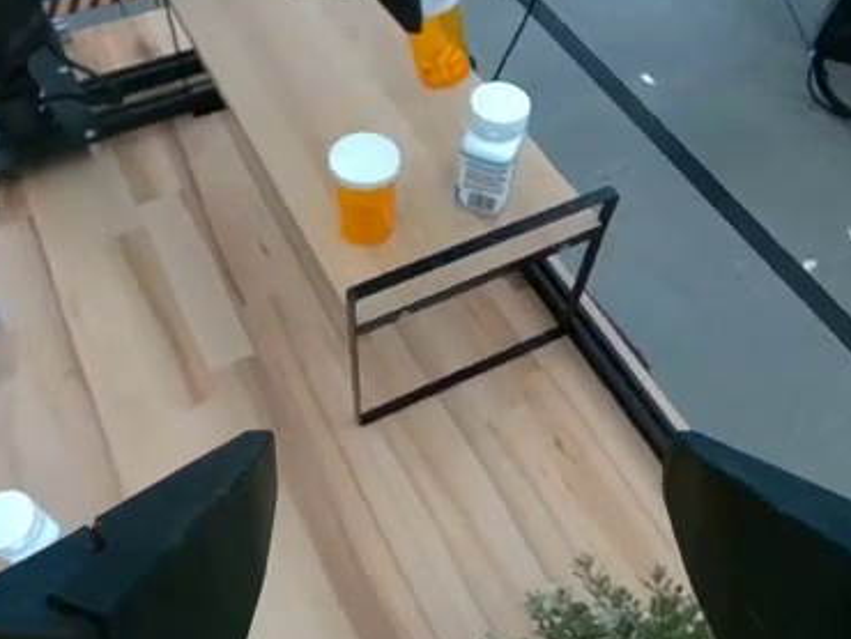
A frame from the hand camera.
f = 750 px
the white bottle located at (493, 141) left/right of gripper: right
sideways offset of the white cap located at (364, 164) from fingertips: 39 mm left
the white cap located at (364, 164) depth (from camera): 472 mm
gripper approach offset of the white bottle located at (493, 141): 401 mm
